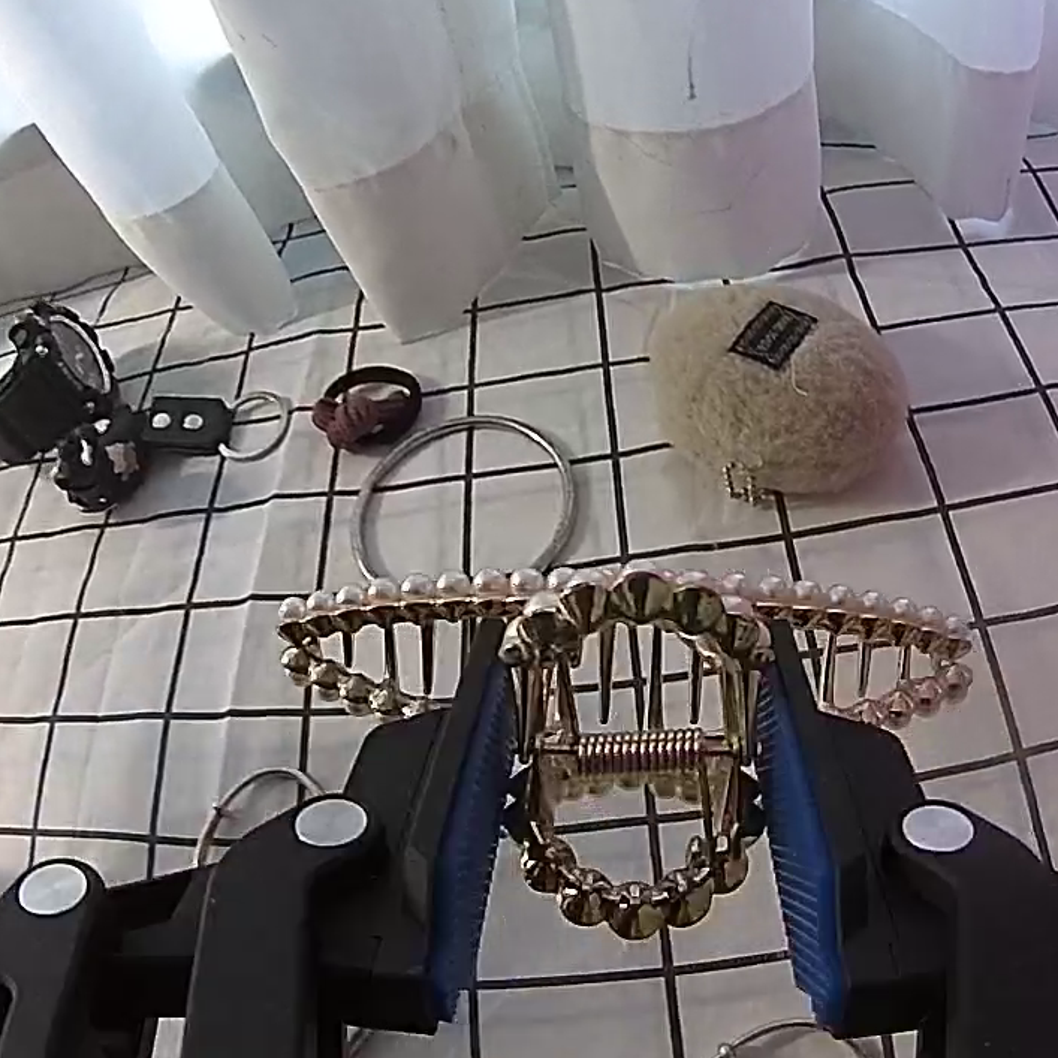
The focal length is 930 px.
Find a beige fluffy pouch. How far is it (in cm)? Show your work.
Pixel: (777, 394)
Opposite edges: (653, 396), (906, 386)
Size in pixels = sqrt((906 - 653)^2 + (396 - 386)^2) = 253 px
Physical size ≈ 7.1 cm
Distance = focal length * physical size / size in pixels = 930 * 7.1 / 253 = 26.1 cm
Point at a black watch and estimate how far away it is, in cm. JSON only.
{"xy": [14, 409], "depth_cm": 28.3}
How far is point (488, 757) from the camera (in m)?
0.094
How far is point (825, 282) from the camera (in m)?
0.325
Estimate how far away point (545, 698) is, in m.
0.112
